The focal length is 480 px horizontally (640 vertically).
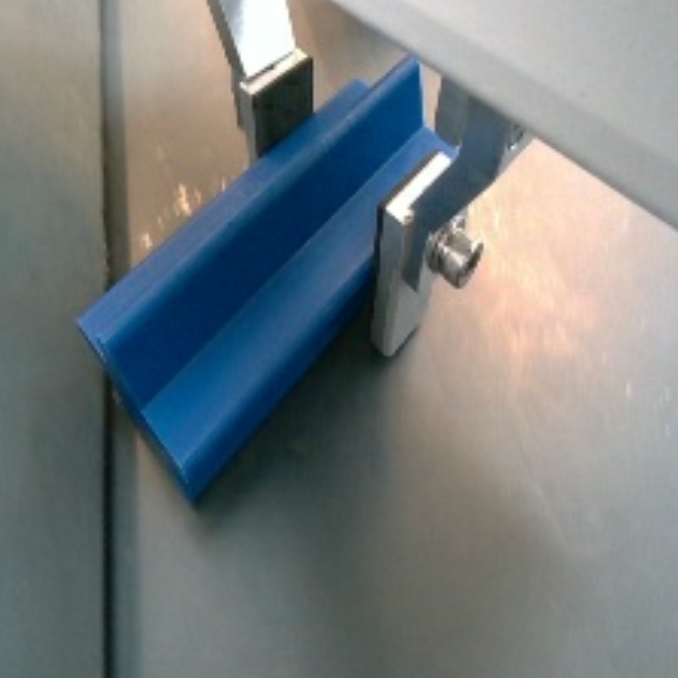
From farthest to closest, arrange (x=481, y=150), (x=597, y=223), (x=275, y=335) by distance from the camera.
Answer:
(x=597, y=223) → (x=275, y=335) → (x=481, y=150)

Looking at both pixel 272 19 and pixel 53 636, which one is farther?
pixel 272 19

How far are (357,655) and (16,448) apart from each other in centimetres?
8.3

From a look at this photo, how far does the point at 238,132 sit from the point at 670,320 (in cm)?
15.6

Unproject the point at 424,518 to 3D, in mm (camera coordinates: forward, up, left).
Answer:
(120, -34, -21)

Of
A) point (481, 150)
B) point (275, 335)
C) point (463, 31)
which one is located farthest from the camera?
point (275, 335)

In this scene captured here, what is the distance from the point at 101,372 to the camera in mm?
124

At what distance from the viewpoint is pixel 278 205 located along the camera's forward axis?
13.6cm

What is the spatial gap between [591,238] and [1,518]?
0.179 m

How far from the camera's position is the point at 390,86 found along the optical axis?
0.527 feet

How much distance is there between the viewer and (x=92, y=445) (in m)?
0.113

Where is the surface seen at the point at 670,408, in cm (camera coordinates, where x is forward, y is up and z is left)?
(13.7, -1.5, -9.3)

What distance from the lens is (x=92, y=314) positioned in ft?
0.378

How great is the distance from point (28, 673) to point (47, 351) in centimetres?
5.6

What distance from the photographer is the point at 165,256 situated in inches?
4.84

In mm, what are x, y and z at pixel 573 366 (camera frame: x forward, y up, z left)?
(142, -6, -69)

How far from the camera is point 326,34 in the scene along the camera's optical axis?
0.713 feet

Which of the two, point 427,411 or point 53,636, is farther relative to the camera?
point 427,411

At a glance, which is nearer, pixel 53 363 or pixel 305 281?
pixel 53 363

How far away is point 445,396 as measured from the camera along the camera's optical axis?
136 millimetres

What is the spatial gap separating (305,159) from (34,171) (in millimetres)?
81

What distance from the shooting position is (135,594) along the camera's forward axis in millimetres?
109
